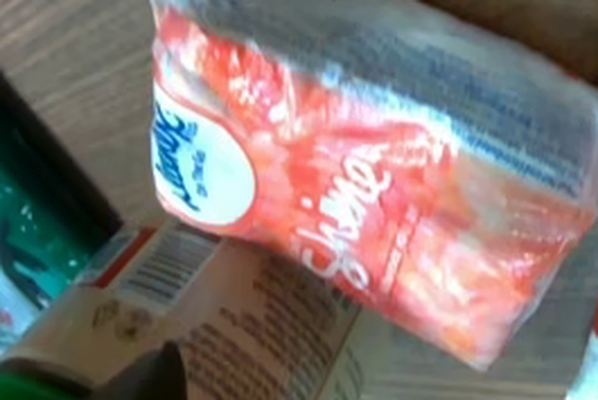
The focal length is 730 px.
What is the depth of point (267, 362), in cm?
13.5
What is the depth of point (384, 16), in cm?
11.1
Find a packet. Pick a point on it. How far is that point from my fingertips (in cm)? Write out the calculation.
Where the fingertips would meet: at (388, 384), depth ~ 9.5 cm
Packet: at (380, 143), depth ~ 10.7 cm
Ahead = object depth - fingertip depth = 10.7 - 9.5 = 1.2 cm
Right of the fingertips ~ -0.1 cm
Down from the fingertips ~ -3.1 cm
Total distance = sqrt(ahead**2 + right**2 + down**2) = sqrt(1.2**2 + (-0.1)**2 + (-3.1)**2) = 3.3 cm
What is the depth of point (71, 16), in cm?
16.6
